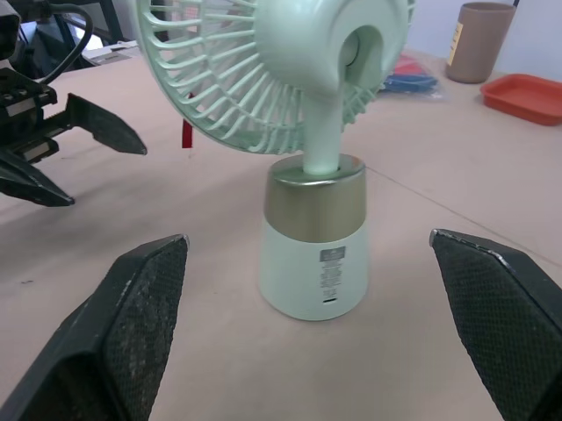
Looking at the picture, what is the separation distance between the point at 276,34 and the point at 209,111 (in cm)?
4.6

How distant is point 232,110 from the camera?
0.16 metres

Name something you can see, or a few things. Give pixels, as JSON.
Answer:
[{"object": "gold band", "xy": [316, 189]}]

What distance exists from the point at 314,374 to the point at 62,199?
0.647ft

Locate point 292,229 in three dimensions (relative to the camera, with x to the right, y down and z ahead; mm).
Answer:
(6, 10, 190)

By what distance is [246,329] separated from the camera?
21.8 cm

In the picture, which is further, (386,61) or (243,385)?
(243,385)

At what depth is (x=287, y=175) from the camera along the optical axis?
0.18 m

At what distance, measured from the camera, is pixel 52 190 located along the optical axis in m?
0.22

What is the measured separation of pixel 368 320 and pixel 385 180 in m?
0.16

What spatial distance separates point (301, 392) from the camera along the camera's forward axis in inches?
7.33

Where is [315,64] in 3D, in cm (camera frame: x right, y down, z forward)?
(1.3, -5.6, 13.0)

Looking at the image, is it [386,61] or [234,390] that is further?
[234,390]

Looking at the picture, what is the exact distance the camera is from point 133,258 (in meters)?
0.07

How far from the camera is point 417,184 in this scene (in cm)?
32.6

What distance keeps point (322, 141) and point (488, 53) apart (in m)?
0.48

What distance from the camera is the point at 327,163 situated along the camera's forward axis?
0.597ft

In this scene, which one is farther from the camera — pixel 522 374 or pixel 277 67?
pixel 277 67
